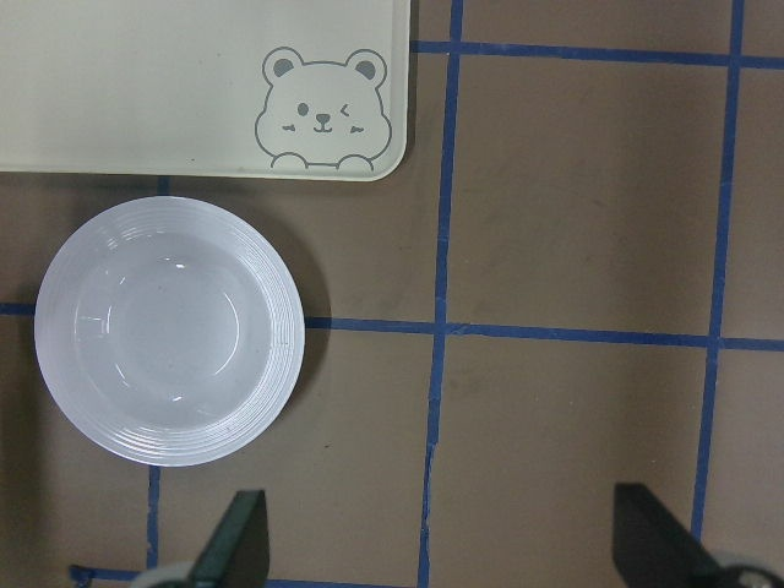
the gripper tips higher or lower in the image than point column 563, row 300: Lower
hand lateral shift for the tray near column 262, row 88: Left by 125mm
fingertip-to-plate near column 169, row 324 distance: 394mm
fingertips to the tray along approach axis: 347mm
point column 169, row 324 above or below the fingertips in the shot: Above
